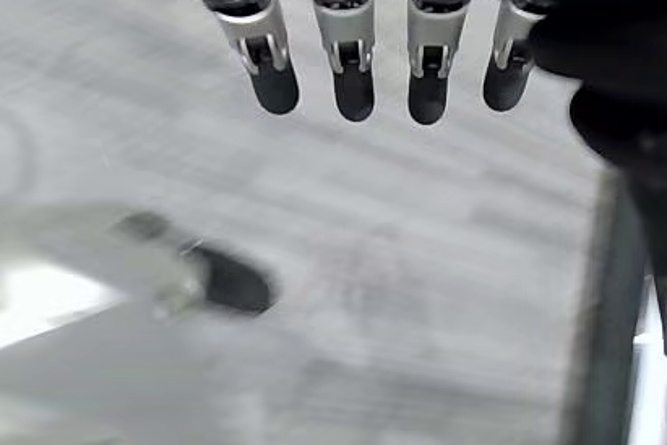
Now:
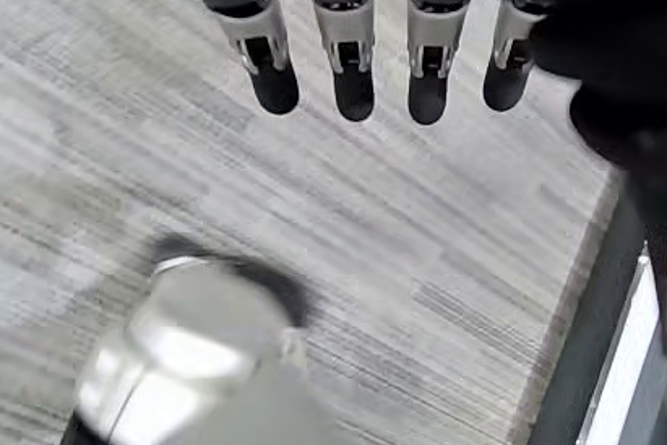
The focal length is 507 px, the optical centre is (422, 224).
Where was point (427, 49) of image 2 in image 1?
on the gripper
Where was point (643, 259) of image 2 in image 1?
out of view
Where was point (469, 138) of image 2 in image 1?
[478, 39]
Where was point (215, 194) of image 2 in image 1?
[270, 159]
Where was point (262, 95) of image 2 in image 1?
on the gripper
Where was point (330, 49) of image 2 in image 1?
on the gripper
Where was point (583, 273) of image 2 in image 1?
hidden
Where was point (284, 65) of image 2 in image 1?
on the gripper
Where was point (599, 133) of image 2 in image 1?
on the gripper
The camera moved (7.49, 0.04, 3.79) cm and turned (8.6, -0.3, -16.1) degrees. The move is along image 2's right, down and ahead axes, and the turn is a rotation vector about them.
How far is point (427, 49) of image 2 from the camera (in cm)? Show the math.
Match in image 1: it moves with the camera, so can't triangulate
Depth by eye ≈ 15.2 cm
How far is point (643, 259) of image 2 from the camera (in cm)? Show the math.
Match in image 1: out of view, so can't triangulate
Depth by eye ≈ 72.2 cm
